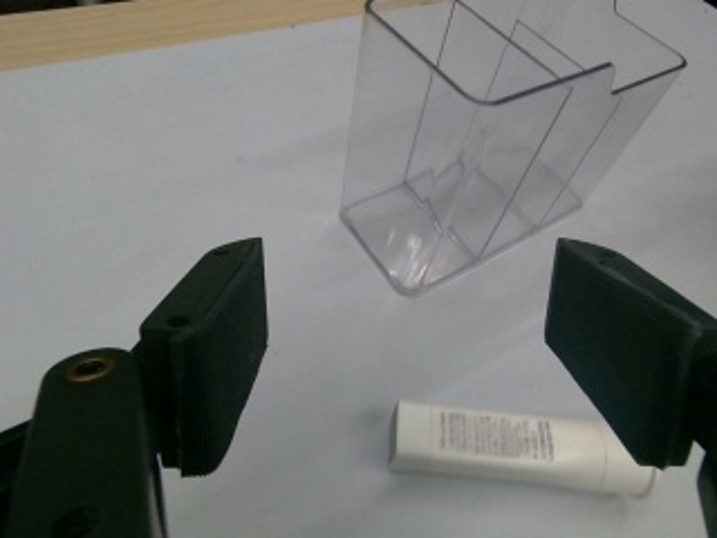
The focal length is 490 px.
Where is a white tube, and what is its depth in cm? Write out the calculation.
Location: (516, 444)
Edge pixels: (522, 480), (530, 415)
Span in pixels = sqrt((530 - 522)^2 + (480 - 415)^2) = 65 px
Real span: about 2.2 cm
Depth = focal length * real span / span in pixels = 490 * 2.2 / 65 = 16.6 cm
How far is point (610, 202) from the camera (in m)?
0.275
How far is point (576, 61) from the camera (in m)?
0.232
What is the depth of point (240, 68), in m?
0.297
